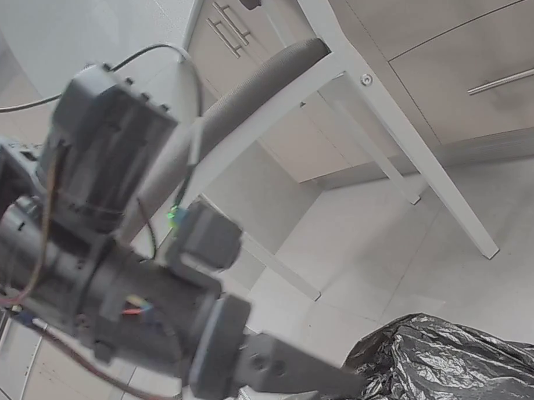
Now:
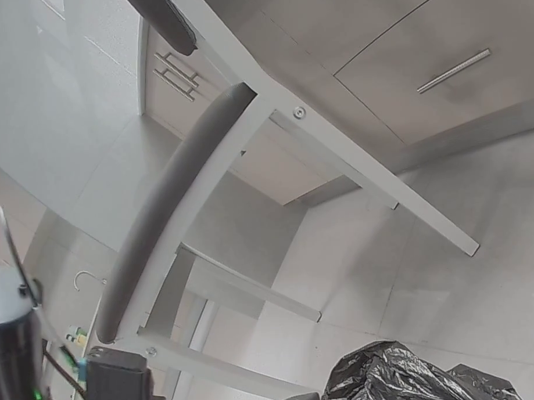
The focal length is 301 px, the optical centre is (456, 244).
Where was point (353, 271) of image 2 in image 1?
[362, 257]
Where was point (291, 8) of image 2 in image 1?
out of view
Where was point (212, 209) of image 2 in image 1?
[229, 171]
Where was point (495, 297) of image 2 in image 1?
[508, 301]
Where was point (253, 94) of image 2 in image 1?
[326, 51]
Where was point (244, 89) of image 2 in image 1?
[319, 44]
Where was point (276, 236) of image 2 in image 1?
[285, 211]
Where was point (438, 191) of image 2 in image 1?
[462, 195]
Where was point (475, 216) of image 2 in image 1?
[497, 223]
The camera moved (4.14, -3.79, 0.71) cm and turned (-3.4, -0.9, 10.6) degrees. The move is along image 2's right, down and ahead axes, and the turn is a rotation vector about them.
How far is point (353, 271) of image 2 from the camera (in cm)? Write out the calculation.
Same point in image 1: (362, 257)
Lens distortion: small
With the camera's turn undone = (362, 257) rotated by (3.4, 0.9, -10.6) degrees = (370, 256)
Parallax in x = 370 - 353 = 17 px
Pixels from centre = 370 - 456 = -86 px
Depth = (focal length * move right - pixels from centre * move ahead) / parallax = (301 * 4.14 - (-86) * 0.71) / 17 = (1246.14 - (-61.06)) / 17 = 1307.2 / 17 = 76.9 cm
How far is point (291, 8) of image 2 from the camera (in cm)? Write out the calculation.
Same point in image 1: out of view, so can't triangulate
Depth ≈ 38.5 cm
